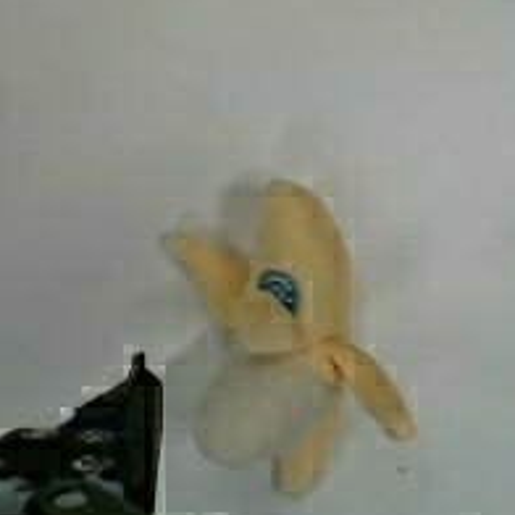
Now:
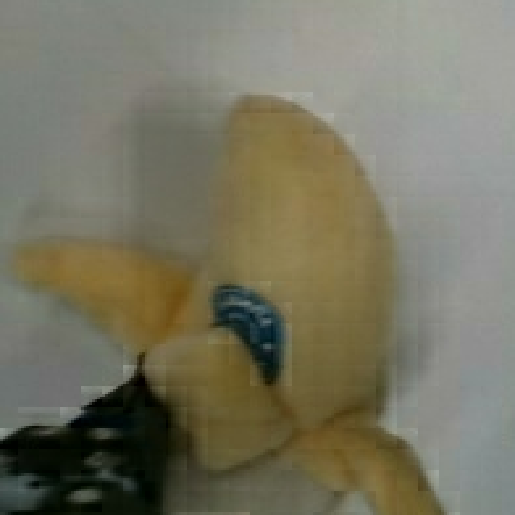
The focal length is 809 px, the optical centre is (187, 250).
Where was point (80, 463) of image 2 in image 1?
on the gripper
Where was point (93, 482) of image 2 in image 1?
on the gripper
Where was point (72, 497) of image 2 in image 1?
on the gripper
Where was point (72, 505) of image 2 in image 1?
on the gripper
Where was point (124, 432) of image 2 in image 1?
on the gripper
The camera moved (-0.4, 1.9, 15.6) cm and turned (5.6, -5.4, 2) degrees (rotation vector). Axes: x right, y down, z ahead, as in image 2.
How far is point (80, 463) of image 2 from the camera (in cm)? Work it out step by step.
Same point in image 1: it moves with the camera, so can't triangulate
Depth by eye ~ 11.6 cm
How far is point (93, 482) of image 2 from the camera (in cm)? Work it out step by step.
Same point in image 1: it moves with the camera, so can't triangulate
Depth by eye ~ 10.6 cm
